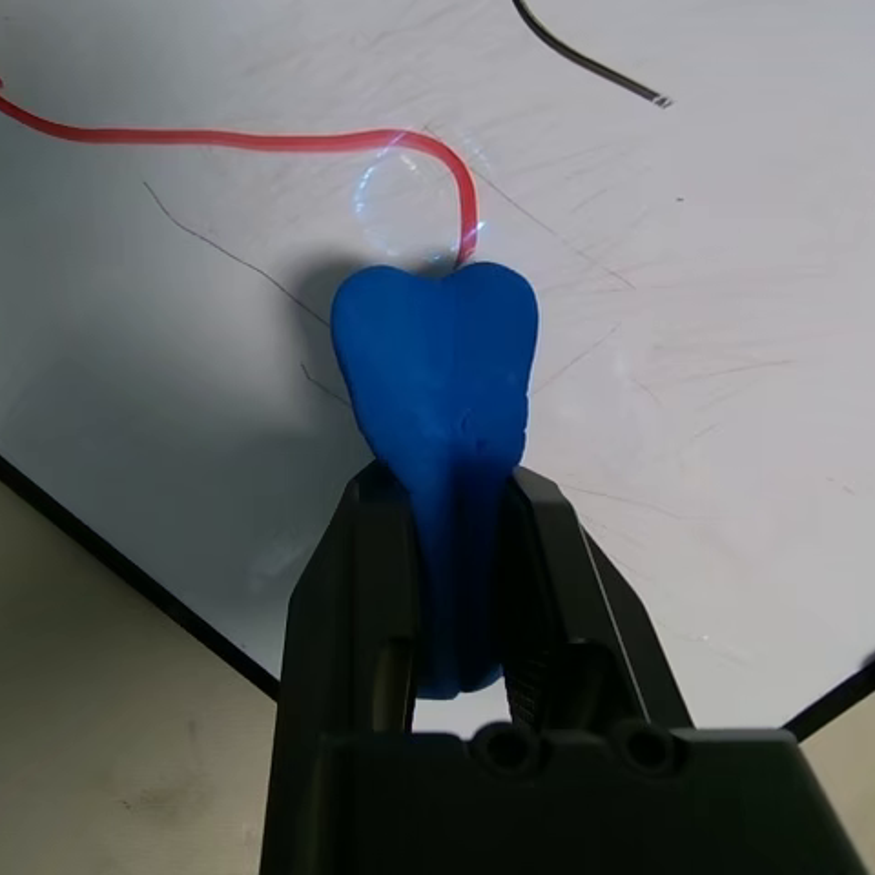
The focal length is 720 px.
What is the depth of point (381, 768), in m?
0.06
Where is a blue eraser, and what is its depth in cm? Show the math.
Position in the image: (436, 354)
Edges: (432, 279), (447, 696)
Apparent size = √((447 - 432)² + (696 - 279)²) = 417 px
Physical size ≈ 6.7 cm
Distance from the camera = focal length × physical size / apparent size = 720 × 6.7 / 417 = 11.6 cm
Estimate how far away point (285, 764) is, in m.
0.07
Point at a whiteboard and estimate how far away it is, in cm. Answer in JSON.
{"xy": [781, 427], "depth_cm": 14.4}
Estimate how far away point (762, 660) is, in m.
0.16
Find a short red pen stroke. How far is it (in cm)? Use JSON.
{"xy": [383, 137], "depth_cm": 12.9}
